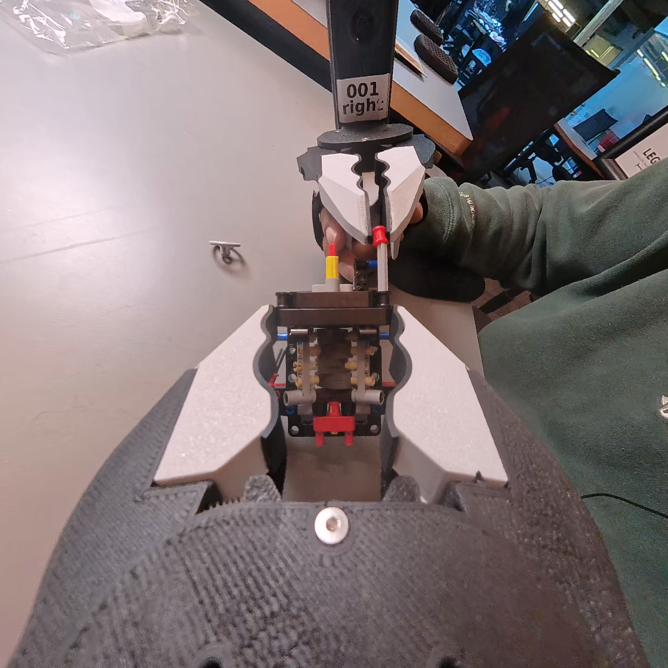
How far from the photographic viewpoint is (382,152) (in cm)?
19.1

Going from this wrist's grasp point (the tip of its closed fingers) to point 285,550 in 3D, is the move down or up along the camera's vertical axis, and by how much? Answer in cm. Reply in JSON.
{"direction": "down", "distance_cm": 5.1}

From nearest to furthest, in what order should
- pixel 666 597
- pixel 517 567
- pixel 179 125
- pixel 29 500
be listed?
pixel 517 567
pixel 29 500
pixel 666 597
pixel 179 125

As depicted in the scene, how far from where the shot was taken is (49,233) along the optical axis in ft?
0.590

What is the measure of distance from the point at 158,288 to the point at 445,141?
0.581m

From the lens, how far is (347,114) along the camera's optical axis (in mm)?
226

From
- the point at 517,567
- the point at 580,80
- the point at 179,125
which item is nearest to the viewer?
the point at 517,567

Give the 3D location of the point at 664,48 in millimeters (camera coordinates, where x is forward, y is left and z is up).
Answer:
(3765, -4437, 3839)

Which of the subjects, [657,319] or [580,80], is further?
[580,80]

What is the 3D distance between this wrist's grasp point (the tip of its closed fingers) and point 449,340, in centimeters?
21.7

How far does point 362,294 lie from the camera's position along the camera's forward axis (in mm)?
136

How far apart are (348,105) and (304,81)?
34.6cm

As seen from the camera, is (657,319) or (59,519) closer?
(59,519)

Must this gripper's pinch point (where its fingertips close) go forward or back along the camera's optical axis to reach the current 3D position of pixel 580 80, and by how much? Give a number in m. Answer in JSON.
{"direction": "forward", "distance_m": 0.576}

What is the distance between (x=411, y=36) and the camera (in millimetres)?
756

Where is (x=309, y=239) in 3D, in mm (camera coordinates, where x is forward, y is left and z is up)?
(292, 26, 98)

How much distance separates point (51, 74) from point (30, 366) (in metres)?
0.266

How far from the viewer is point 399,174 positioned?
0.525 ft

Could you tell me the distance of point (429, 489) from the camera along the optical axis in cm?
6.6

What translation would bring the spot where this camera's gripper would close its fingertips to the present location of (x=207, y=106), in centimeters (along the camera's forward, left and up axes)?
(16.2, 14.2, 24.1)

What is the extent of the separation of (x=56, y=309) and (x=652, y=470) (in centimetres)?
38.9

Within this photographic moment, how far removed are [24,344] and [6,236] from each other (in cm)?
7.4

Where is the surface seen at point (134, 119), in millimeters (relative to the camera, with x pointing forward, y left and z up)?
(257, 183, 197)

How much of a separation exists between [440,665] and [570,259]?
1.350ft

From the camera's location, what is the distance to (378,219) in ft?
0.496

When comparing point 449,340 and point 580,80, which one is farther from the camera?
point 580,80

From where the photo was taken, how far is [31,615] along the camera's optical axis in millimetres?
108
